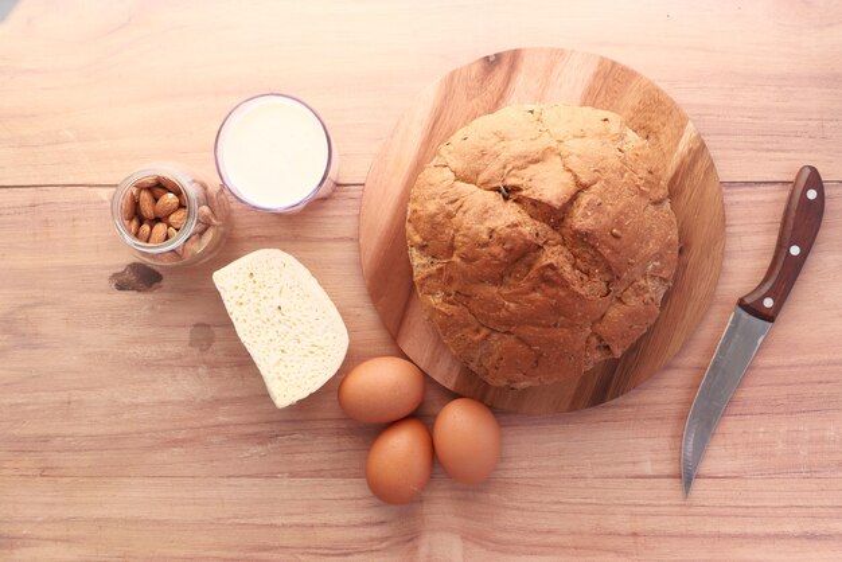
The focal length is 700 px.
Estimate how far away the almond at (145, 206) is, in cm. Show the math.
Endpoints: (146, 188), (147, 219)
Physical size ≈ 2.1 cm
Apparent size = √((147 - 146)² + (219 - 188)²) = 31 px
Depth = focal length × physical size / apparent size = 700 × 2.1 / 31 = 47.4 cm
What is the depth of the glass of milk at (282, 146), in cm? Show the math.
Endpoints: (213, 153), (336, 153)
Physical size ≈ 8.3 cm
Apparent size = 336 - 213 = 123 px
Depth = focal length × physical size / apparent size = 700 × 8.3 / 123 = 47.2 cm
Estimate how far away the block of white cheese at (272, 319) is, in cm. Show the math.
Endpoints: (249, 252), (321, 387)
Physical size ≈ 10.6 cm
Apparent size = √((321 - 249)² + (387 - 252)²) = 153 px
Depth = focal length × physical size / apparent size = 700 × 10.6 / 153 = 48.5 cm
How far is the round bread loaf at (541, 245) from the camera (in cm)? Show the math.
Endpoints: (538, 104), (538, 386)
Physical size ≈ 17.0 cm
Apparent size = 386 - 104 = 282 px
Depth = focal length × physical size / apparent size = 700 × 17.0 / 282 = 42.2 cm
